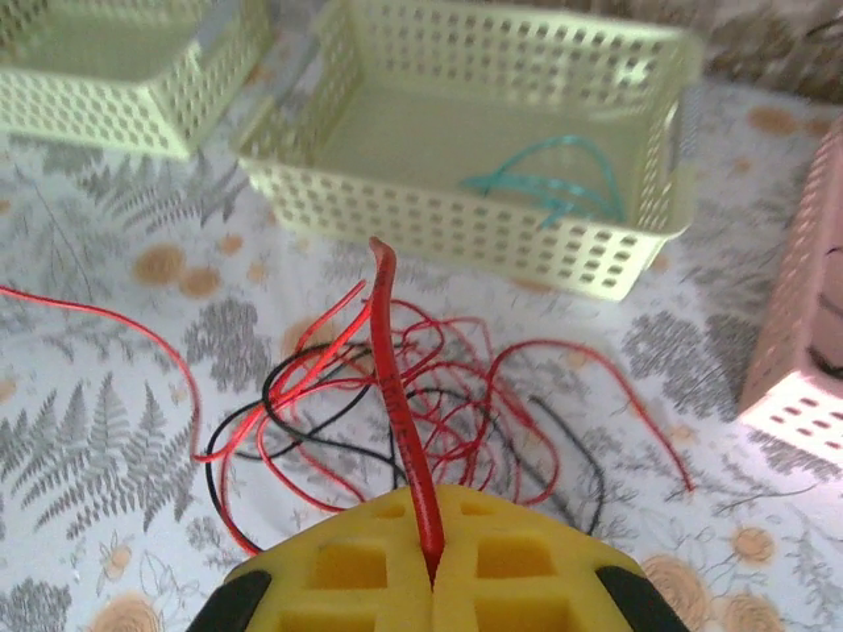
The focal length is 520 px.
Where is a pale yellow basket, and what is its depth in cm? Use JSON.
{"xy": [435, 91], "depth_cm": 48.1}
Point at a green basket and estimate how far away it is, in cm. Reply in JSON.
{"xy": [148, 86], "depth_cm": 38.0}
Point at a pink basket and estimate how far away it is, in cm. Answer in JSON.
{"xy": [792, 400], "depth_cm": 26.8}
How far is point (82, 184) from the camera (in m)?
0.448
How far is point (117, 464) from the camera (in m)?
0.319
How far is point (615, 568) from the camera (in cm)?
6.3
